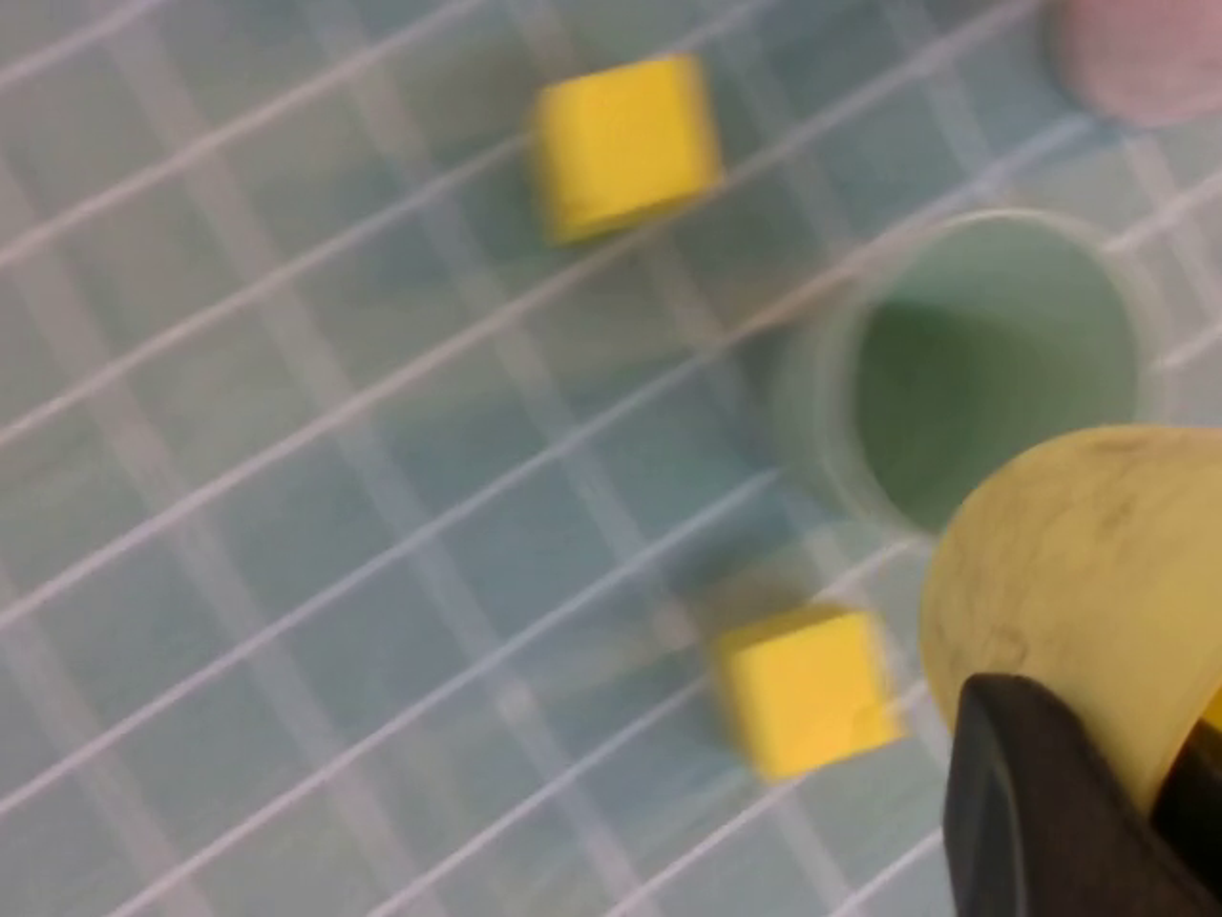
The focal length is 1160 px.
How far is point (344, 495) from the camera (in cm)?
31.2
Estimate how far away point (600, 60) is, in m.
0.33
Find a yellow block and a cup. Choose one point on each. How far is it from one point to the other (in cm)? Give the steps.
Yellow block: pixel (625, 144), depth: about 29.1 cm
Cup: pixel (999, 335), depth: about 31.4 cm
Gap across the image: about 11.0 cm
Depth gap = 31.4 - 29.1 = 2.3 cm
Total distance = sqrt(gap across the image^2 + depth gap^2) = sqrt(11.0^2 + 2.3^2) = 11.2 cm
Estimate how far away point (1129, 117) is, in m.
0.35
